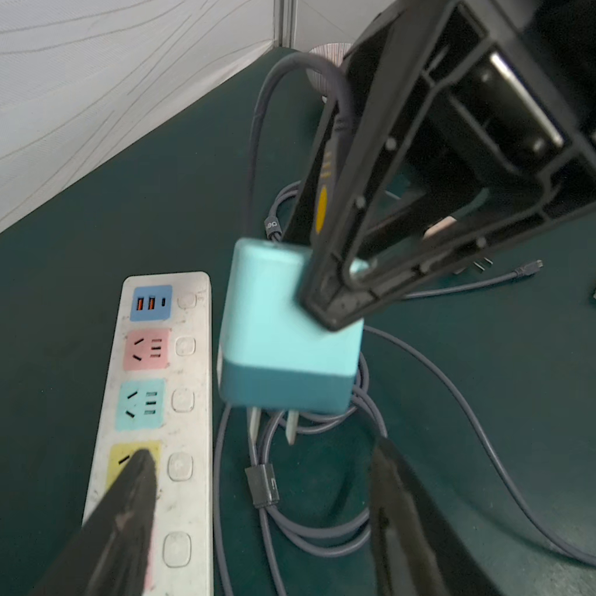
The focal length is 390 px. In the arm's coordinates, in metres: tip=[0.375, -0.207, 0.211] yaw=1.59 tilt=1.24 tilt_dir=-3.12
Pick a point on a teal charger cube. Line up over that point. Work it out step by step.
Teal charger cube: at (284, 361)
Where the gripper would land: (257, 583)
Gap right in the image ≈ 0.010 m
Gap up in the image ≈ 0.022 m
Image right, in the arm's axes = (cos(yaw), sin(yaw)) = (cos(1.59), sin(1.59)) = (-0.019, 1.000)
Image up, in the arm's axes = (-sin(yaw), cos(yaw)) = (-1.000, -0.019)
Move = gap right × image right + gap up × image up = 0.010 × (-0.019, 1.000) + 0.022 × (-1.000, -0.019) = (-0.022, 0.010) m
Goal = tip + move = (0.375, -0.207) + (-0.022, 0.010) = (0.353, -0.197) m
Distance to move = √((-0.022)² + 0.010²) = 0.024 m
Already lined up (within 0.02 m)? 0.024 ≥ 0.02, so no
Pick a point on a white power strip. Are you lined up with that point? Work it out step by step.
White power strip: at (156, 414)
Where the gripper would land: (257, 583)
Gap right in the image ≈ -0.069 m
Gap up in the image ≈ 0.086 m
Image right, in the arm's axes = (cos(yaw), sin(yaw)) = (cos(1.59), sin(1.59)) = (-0.019, 1.000)
Image up, in the arm's axes = (-sin(yaw), cos(yaw)) = (-1.000, -0.019)
Move = gap right × image right + gap up × image up = -0.069 × (-0.019, 1.000) + 0.086 × (-1.000, -0.019) = (-0.085, -0.071) m
Goal = tip + move = (0.375, -0.207) + (-0.085, -0.071) = (0.290, -0.278) m
Distance to move = √((-0.085)² + (-0.071)²) = 0.111 m
Lined up (within 0.02 m)? 0.111 ≥ 0.02, so no
